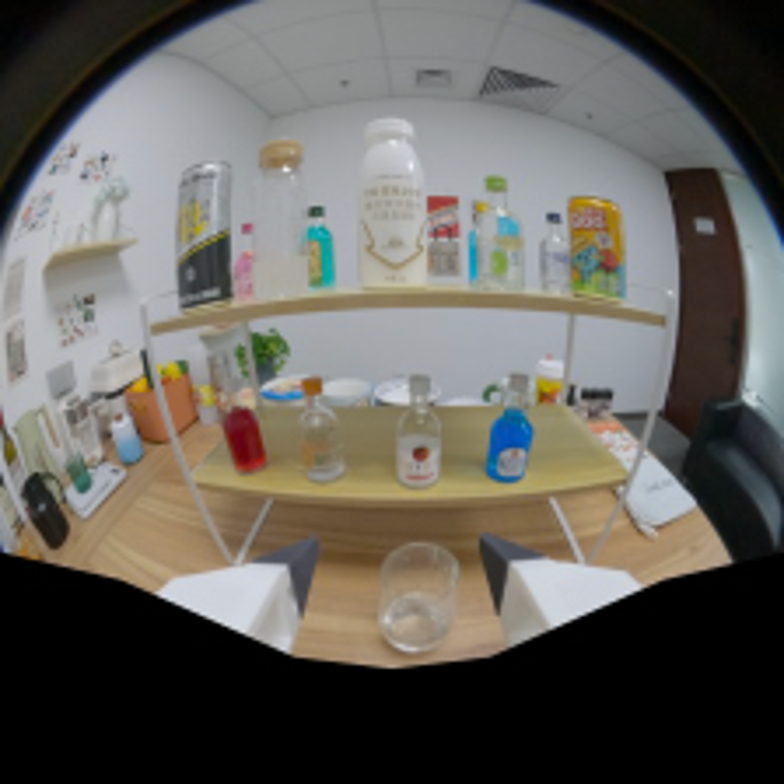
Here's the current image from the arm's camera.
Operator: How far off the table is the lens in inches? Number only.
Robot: 13.3
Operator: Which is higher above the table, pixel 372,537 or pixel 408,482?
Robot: pixel 408,482
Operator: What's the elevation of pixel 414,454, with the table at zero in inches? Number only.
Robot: 7.7
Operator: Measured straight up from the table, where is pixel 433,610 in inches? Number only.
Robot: 4.6
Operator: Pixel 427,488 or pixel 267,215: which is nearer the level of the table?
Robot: pixel 427,488
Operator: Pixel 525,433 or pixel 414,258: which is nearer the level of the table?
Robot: pixel 525,433
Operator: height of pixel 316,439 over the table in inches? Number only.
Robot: 8.2
